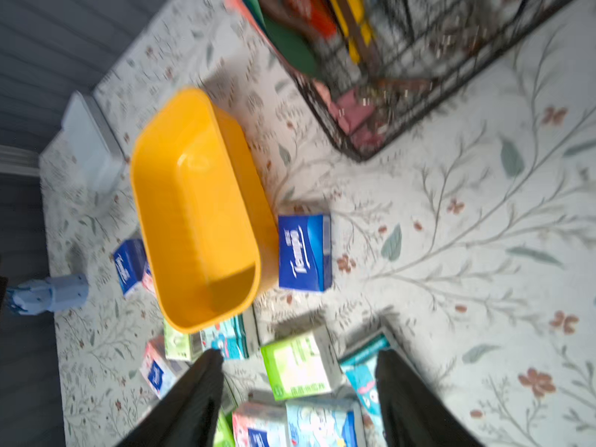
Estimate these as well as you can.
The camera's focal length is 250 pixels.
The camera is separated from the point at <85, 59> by 48.2 centimeters.
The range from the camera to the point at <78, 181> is 57.9 centimeters.
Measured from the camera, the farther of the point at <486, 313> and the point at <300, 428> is the point at <300, 428>.
